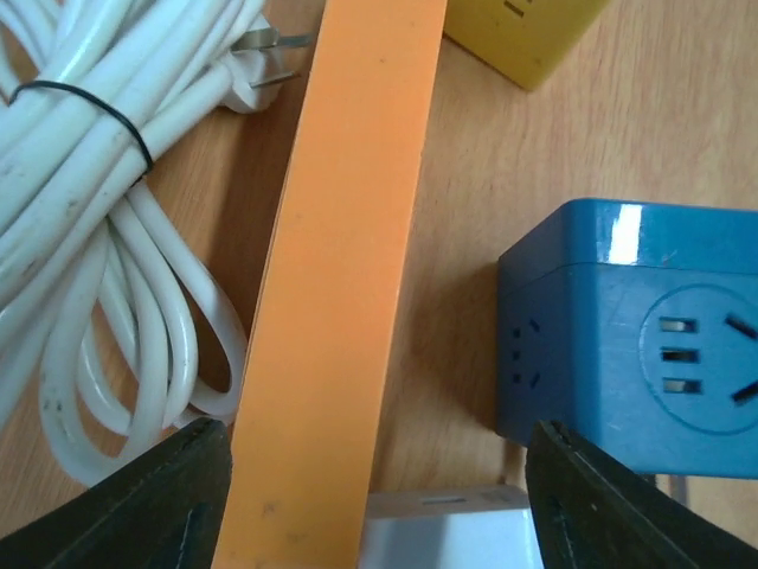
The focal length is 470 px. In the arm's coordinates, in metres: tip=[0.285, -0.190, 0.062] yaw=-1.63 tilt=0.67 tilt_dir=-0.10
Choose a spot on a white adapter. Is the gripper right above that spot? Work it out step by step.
White adapter: at (444, 534)
Where the gripper would land: (377, 443)
Offset right in the image ~ 0.018 m
Offset up in the image ~ -0.025 m
Image right, in the arm's axes = (cos(yaw), sin(yaw)) = (cos(-1.63), sin(-1.63)) = (-0.059, -0.998)
Image up, in the arm's axes = (-sin(yaw), cos(yaw)) = (0.998, -0.059)
Move = offset right * image right + offset up * image up = 0.018 * (-0.059, -0.998) + (-0.025) * (0.998, -0.059) = (-0.026, -0.016) m
New position = tip + move = (0.285, -0.190) + (-0.026, -0.016) = (0.259, -0.206) m
Distance to move = sqrt((-0.026)**2 + (-0.016)**2) = 0.031 m
Lined up (within 0.02 m)? 0.031 >= 0.02, so no
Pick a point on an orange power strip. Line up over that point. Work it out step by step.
Orange power strip: at (344, 273)
Where the gripper would land: (377, 443)
Offset right in the image ~ -0.008 m
Offset up in the image ~ 0.037 m
Image right, in the arm's axes = (cos(yaw), sin(yaw)) = (cos(-1.63), sin(-1.63)) = (-0.059, -0.998)
Image up, in the arm's axes = (-sin(yaw), cos(yaw)) = (0.998, -0.059)
Move = offset right * image right + offset up * image up = -0.008 * (-0.059, -0.998) + 0.037 * (0.998, -0.059) = (0.037, 0.006) m
New position = tip + move = (0.285, -0.190) + (0.037, 0.006) = (0.322, -0.184) m
Distance to move = sqrt(0.037**2 + 0.006**2) = 0.037 m
Already lined up (within 0.02 m)? 0.037 >= 0.02, so no
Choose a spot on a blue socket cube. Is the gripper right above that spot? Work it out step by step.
Blue socket cube: at (628, 332)
Where the gripper would land: (377, 443)
Offset right in the image ~ 0.051 m
Offset up in the image ~ 0.023 m
Image right, in the arm's axes = (cos(yaw), sin(yaw)) = (cos(-1.63), sin(-1.63)) = (-0.059, -0.998)
Image up, in the arm's axes = (-sin(yaw), cos(yaw)) = (0.998, -0.059)
Move = offset right * image right + offset up * image up = 0.051 * (-0.059, -0.998) + 0.023 * (0.998, -0.059) = (0.020, -0.052) m
New position = tip + move = (0.285, -0.190) + (0.020, -0.052) = (0.305, -0.242) m
Distance to move = sqrt(0.020**2 + (-0.052)**2) = 0.056 m
Lined up (within 0.02 m)? 0.056 >= 0.02, so no
